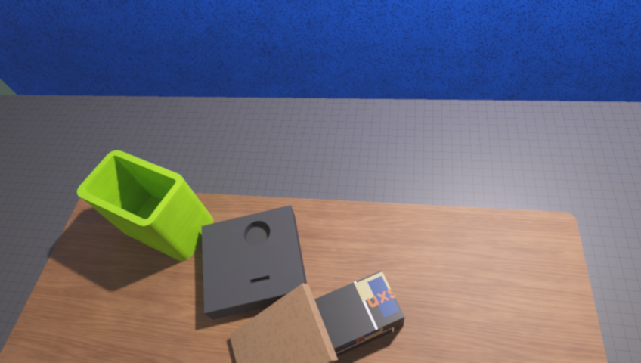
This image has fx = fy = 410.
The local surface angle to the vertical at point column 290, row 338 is 61°.
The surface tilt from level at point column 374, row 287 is 0°.
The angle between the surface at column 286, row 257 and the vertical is 90°.
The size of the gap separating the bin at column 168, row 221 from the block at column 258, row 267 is 0.4 centimetres.
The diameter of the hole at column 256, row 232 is 2.9 centimetres.
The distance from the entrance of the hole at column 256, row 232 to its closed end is 1.0 centimetres.
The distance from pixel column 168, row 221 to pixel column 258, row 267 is 10.2 centimetres.
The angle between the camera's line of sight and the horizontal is 56°.
